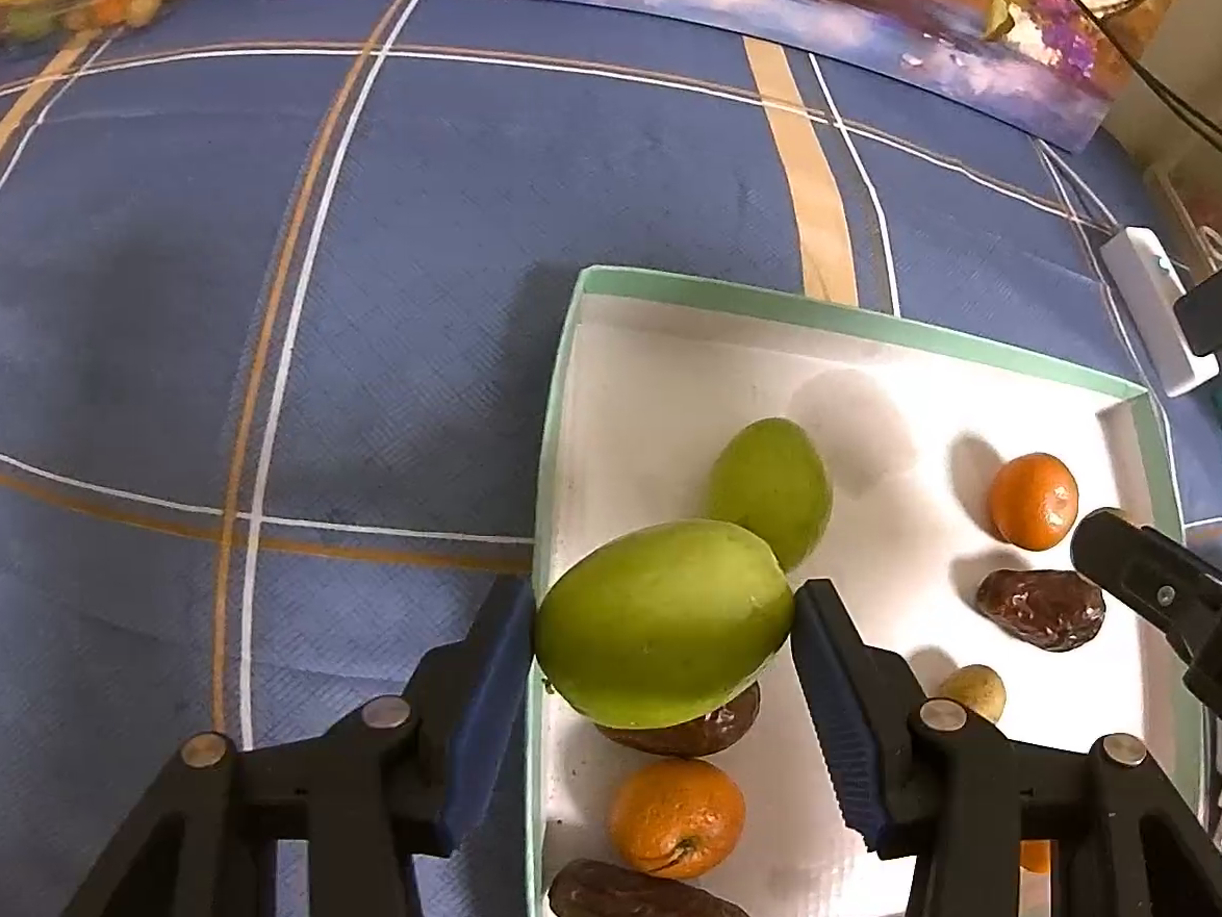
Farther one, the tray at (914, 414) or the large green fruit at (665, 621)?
tray
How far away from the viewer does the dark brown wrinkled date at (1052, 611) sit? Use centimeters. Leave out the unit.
19.8
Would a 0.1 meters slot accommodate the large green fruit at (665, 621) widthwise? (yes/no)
Yes
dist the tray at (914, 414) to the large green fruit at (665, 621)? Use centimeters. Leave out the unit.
17.8
